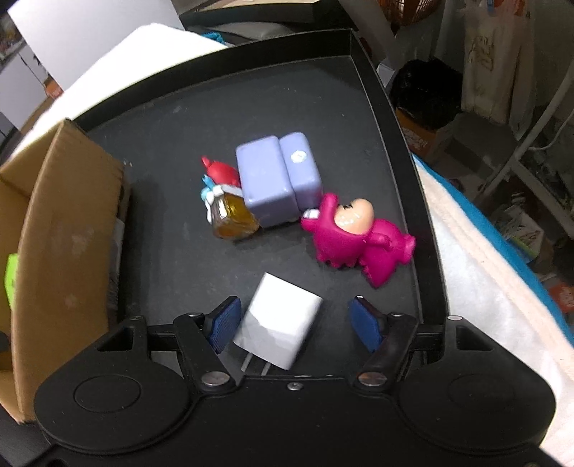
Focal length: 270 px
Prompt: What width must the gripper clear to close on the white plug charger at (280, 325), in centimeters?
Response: approx. 3.8 cm

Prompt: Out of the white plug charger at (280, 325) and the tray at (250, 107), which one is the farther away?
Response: the tray

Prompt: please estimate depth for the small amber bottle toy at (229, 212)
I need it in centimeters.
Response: approx. 16.0 cm

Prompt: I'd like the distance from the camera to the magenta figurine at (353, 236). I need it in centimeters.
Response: approx. 14.5 cm

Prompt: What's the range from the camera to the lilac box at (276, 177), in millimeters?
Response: approx. 149 mm

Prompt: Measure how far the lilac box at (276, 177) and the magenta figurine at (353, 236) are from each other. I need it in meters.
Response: approx. 0.055 m

